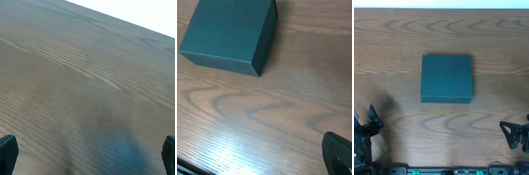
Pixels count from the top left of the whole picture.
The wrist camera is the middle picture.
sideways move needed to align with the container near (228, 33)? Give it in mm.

left: 36

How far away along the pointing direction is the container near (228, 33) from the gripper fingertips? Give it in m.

0.298

